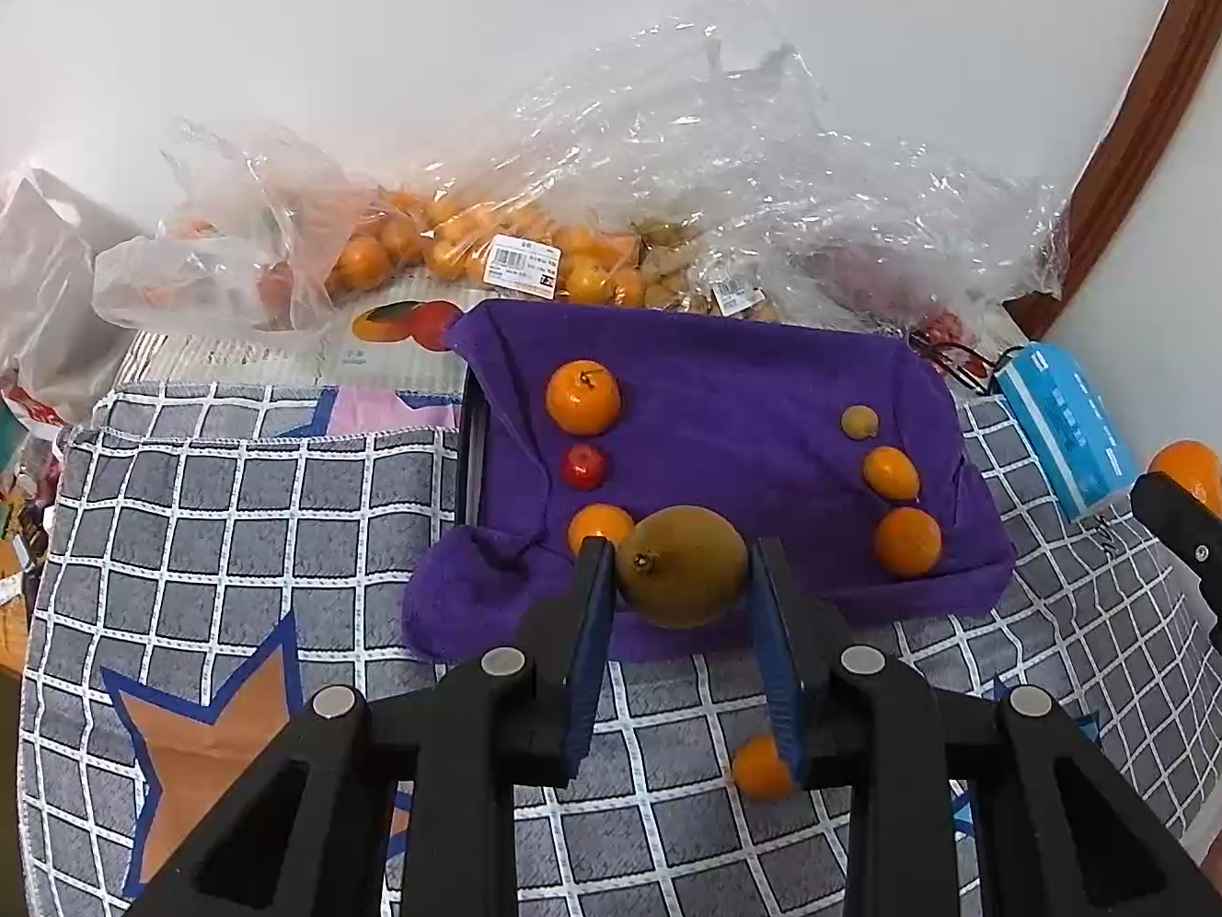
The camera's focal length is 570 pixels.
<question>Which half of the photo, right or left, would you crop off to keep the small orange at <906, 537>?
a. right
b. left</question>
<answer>b</answer>
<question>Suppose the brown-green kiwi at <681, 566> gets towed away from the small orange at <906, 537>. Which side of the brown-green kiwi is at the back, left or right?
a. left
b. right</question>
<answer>b</answer>
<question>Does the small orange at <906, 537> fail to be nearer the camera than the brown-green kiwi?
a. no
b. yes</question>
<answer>b</answer>
